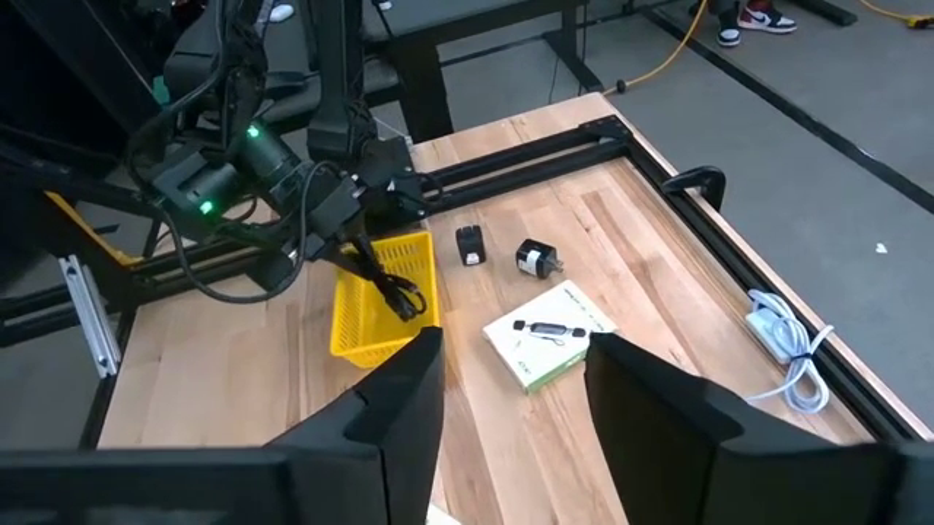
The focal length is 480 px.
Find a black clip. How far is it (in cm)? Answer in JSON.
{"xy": [705, 177], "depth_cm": 59.7}
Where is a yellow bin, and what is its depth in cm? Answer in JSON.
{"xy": [368, 347], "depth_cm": 47.1}
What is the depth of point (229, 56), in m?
0.399
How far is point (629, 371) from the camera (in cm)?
8.1
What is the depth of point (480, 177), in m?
0.713
